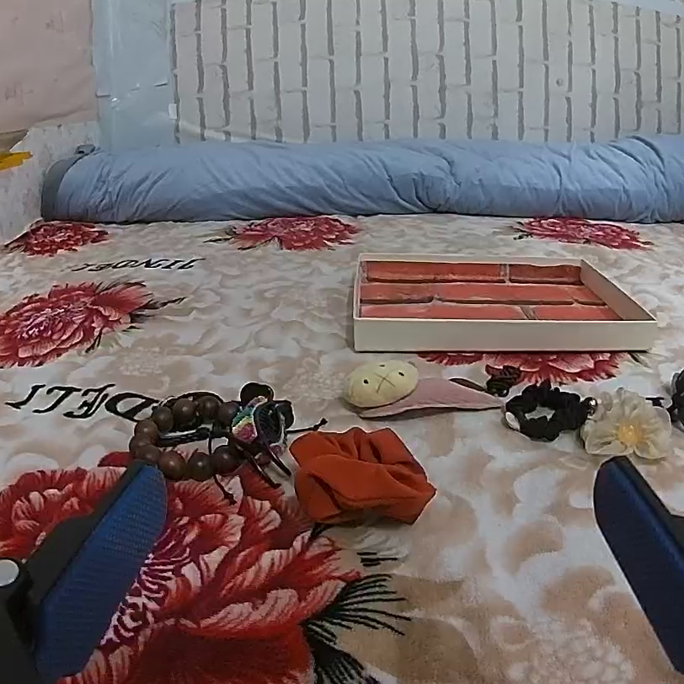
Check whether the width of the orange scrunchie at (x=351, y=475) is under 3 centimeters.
no
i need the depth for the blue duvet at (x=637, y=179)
approx. 108.5 centimeters
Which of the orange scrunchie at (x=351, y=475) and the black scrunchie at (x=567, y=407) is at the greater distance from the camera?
the black scrunchie
